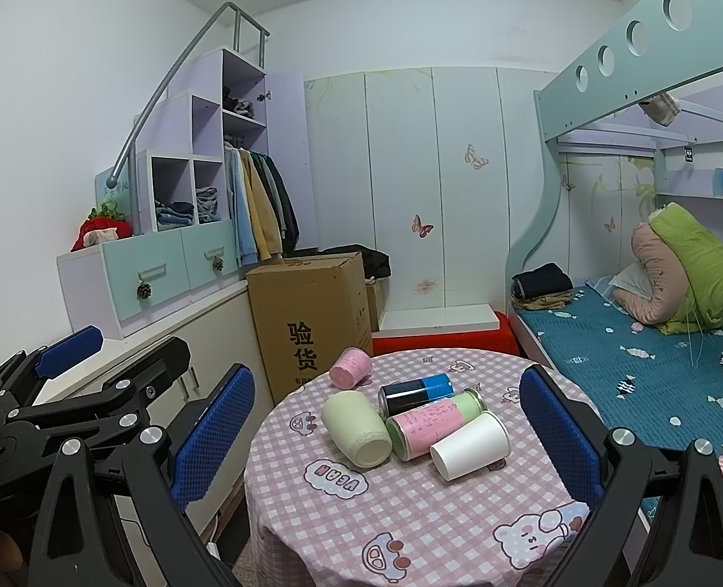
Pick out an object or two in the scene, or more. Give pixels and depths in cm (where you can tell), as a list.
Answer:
- round table [438,531]: 29.1 cm
- rolled pink-and-green quilt [681,267]

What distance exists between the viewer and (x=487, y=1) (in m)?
1.369

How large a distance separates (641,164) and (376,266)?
1.848 metres

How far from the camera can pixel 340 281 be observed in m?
1.248

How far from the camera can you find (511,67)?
148.2 centimetres

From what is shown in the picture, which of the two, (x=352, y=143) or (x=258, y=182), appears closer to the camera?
(x=258, y=182)

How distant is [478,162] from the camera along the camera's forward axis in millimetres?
1682

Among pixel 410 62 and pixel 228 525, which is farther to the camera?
pixel 410 62

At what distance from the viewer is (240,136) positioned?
5.809 feet

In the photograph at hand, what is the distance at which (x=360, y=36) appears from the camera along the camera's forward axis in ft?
5.216

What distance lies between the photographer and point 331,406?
45.9cm

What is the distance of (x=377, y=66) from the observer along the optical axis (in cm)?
163.3

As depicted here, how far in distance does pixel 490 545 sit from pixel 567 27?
100.25 inches

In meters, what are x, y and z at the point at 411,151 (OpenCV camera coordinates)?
(0.275, -0.800, 1.737)

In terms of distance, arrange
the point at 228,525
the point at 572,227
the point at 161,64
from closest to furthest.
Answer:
1. the point at 228,525
2. the point at 161,64
3. the point at 572,227

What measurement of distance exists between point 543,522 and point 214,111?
5.794ft

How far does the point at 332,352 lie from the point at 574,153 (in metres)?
1.737

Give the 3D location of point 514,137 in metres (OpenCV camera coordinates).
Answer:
(0.870, -0.888, 1.598)
